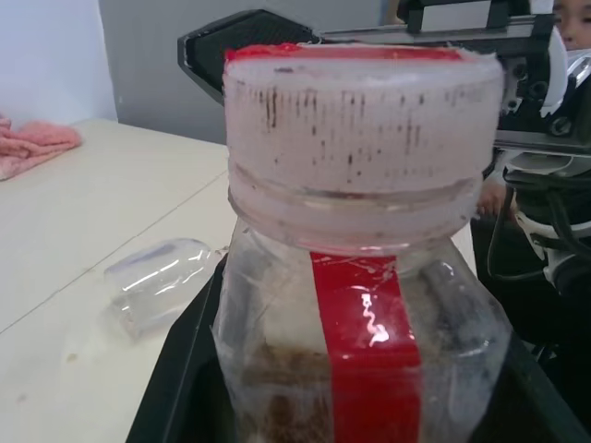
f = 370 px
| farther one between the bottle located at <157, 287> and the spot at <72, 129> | the spot at <72, 129> |
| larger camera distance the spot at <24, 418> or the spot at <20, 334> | the spot at <20, 334> |
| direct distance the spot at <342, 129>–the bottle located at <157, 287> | 26.9 centimeters |
